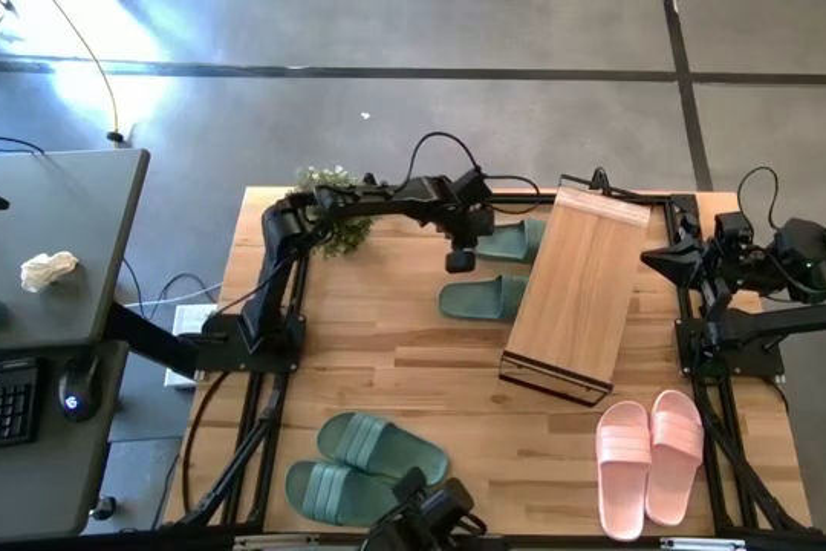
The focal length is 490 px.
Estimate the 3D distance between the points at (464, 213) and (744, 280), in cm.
54.0
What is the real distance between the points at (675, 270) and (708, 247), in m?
0.058
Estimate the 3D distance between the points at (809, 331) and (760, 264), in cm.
30.3
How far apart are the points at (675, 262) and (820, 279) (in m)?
0.203
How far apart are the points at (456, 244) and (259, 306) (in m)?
0.405
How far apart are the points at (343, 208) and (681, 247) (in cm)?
51.0
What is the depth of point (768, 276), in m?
0.672
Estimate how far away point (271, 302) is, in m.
0.867
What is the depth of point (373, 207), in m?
0.816
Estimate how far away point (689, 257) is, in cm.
66.8
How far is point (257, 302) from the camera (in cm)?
89.1
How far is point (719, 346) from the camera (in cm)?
90.9
